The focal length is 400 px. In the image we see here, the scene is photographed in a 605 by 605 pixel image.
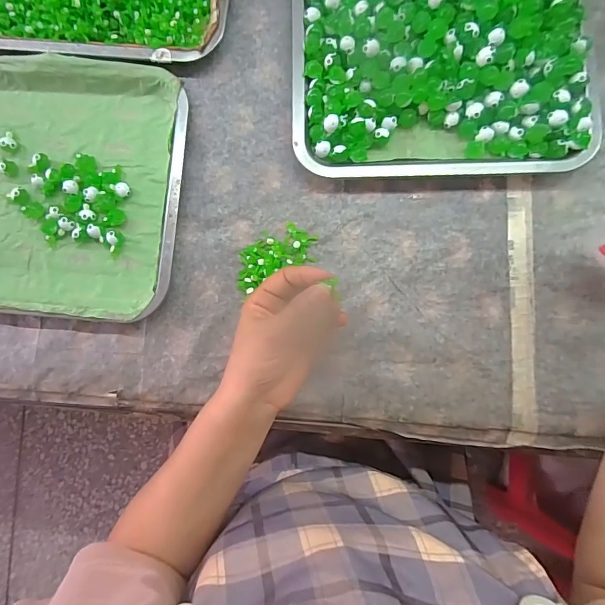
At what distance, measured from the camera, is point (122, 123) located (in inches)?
14.68

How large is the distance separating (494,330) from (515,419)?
7.8cm

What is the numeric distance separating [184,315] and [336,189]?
186 mm

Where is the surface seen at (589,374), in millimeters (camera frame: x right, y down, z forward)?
(240, 59, 384)

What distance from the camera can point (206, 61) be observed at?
1.233 ft

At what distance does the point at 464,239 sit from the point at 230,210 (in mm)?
216

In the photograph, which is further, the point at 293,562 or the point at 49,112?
the point at 49,112

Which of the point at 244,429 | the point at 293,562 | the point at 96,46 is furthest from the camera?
the point at 96,46

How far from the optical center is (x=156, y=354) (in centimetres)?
36.7

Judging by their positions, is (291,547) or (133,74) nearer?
(291,547)

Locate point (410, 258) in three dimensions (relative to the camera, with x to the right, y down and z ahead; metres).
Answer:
(0.096, -0.042, 0.382)

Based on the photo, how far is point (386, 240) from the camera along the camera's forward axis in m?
0.382

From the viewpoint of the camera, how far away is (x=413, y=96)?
361mm

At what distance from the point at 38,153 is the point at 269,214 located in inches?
9.14

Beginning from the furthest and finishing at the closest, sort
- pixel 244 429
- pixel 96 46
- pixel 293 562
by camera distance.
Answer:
pixel 96 46 > pixel 244 429 > pixel 293 562

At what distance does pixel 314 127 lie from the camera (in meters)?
0.365

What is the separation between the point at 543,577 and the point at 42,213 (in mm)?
480

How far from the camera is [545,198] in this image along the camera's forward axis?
1.274 feet

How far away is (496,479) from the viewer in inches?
41.52

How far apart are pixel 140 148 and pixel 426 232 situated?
28.4cm

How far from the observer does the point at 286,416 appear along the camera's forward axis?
1.240ft

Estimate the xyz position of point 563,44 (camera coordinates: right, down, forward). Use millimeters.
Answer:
(218, -220, 359)
